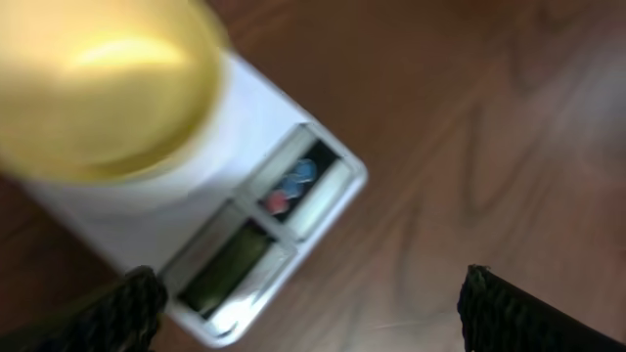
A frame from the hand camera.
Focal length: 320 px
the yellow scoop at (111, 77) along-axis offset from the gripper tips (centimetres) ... 12.8
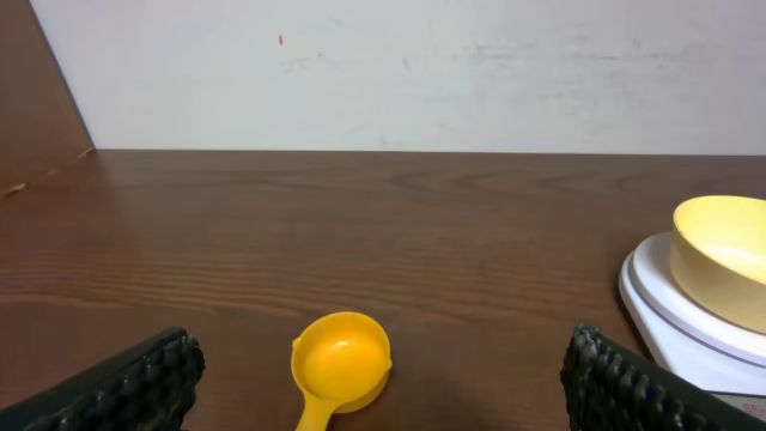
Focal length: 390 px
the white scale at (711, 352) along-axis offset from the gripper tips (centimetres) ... 11.7
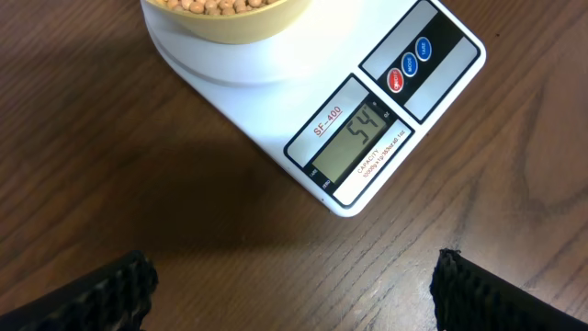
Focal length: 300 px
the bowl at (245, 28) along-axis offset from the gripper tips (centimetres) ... 9.2
